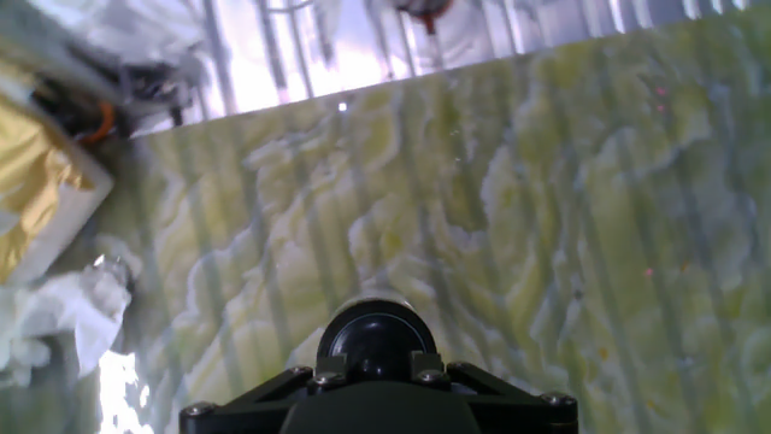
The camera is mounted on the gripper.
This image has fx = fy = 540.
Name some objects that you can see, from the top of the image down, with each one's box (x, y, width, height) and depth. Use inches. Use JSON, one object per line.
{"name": "yellow plastic packaging", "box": [0, 95, 112, 188], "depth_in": 13.3}
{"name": "white plastic bag", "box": [0, 257, 131, 131], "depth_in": 14.5}

